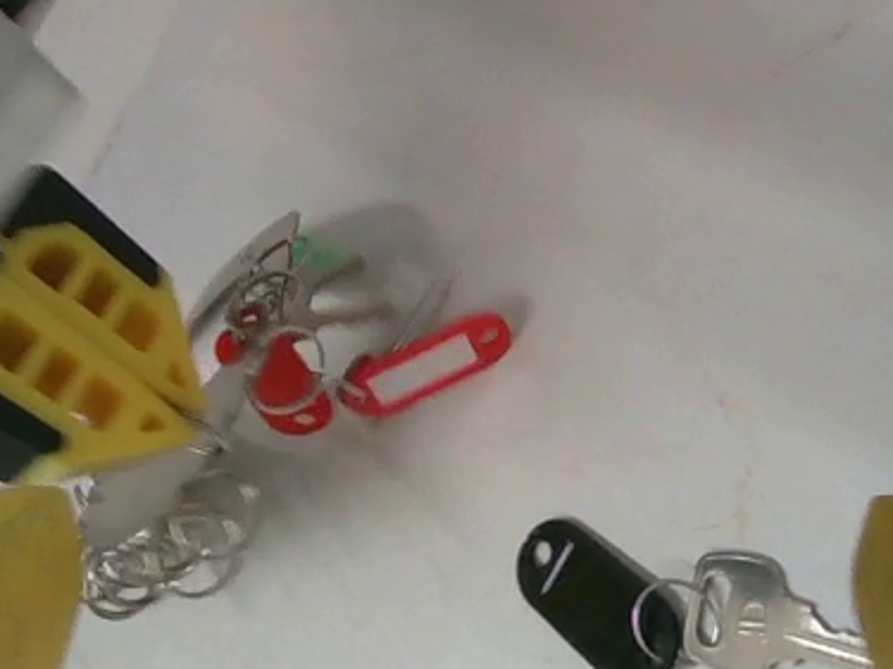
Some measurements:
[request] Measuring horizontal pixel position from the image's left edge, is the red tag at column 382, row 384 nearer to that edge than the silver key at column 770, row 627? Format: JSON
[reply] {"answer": "yes"}
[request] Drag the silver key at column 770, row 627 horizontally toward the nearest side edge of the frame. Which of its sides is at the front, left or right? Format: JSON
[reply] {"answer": "right"}
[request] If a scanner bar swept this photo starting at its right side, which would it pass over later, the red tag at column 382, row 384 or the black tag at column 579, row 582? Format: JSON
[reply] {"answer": "the red tag"}
